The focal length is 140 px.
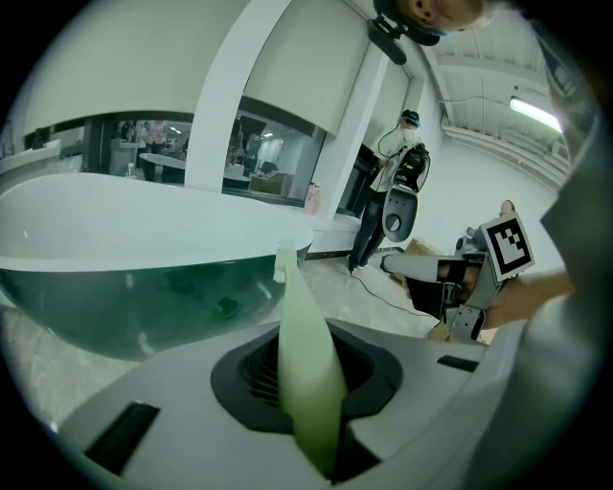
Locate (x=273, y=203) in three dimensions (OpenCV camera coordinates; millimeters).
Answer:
(-274, -378, 1190)

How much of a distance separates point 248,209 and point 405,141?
1.30 meters

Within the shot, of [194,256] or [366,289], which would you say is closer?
[194,256]

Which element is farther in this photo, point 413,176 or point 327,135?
point 327,135

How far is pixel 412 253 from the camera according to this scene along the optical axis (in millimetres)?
1375

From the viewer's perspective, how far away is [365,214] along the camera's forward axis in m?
1.30

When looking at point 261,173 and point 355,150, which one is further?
point 261,173

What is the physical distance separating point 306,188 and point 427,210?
2.38 meters

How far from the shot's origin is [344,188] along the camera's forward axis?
113.5 cm

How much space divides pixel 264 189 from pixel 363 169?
3.798ft

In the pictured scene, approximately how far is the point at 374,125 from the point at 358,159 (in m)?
0.39

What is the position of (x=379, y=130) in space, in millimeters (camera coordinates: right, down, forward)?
(762, -1206, 1155)

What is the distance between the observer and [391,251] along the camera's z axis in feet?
8.05

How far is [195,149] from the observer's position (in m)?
0.53

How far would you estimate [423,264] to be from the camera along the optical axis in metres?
0.15

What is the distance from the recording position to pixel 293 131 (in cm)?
102.2

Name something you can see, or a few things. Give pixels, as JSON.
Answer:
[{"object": "tub", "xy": [134, 258]}, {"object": "handle", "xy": [308, 373]}]

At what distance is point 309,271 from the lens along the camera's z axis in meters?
1.23
